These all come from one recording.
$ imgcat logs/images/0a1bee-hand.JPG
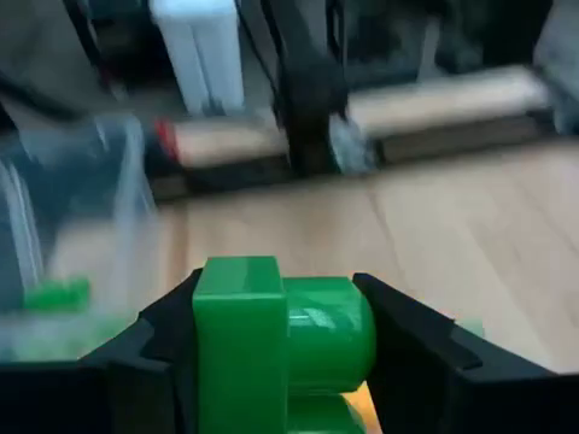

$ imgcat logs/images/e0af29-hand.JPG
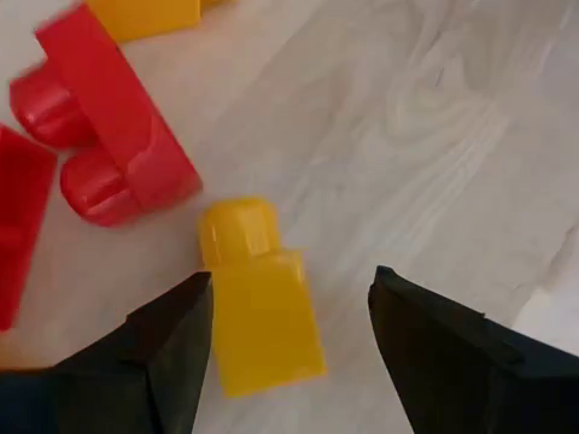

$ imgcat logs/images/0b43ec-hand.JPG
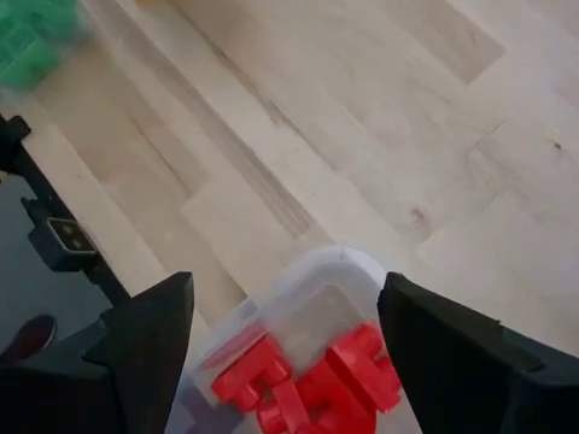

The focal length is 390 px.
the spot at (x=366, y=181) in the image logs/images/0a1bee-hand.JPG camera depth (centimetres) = 53.8
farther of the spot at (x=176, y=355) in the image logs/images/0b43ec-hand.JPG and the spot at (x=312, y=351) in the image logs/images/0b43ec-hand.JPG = spot at (x=312, y=351) in the image logs/images/0b43ec-hand.JPG
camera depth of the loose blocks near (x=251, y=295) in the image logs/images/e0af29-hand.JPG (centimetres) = 11.4
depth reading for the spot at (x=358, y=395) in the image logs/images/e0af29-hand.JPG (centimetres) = 14.9
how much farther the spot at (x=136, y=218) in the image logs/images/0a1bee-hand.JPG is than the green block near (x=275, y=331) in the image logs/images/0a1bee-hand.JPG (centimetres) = 27.6
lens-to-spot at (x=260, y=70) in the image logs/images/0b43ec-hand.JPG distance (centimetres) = 39.8
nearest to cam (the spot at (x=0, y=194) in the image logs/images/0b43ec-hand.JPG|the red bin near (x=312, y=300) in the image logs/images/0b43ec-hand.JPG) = red bin near (x=312, y=300) in the image logs/images/0b43ec-hand.JPG
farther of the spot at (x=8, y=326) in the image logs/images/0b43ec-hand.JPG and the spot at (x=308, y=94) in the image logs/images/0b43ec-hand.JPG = spot at (x=8, y=326) in the image logs/images/0b43ec-hand.JPG
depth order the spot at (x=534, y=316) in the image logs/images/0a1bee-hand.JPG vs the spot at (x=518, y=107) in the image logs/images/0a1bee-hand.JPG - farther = spot at (x=518, y=107) in the image logs/images/0a1bee-hand.JPG
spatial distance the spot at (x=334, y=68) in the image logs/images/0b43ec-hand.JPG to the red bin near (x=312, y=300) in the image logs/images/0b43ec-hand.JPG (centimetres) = 22.8
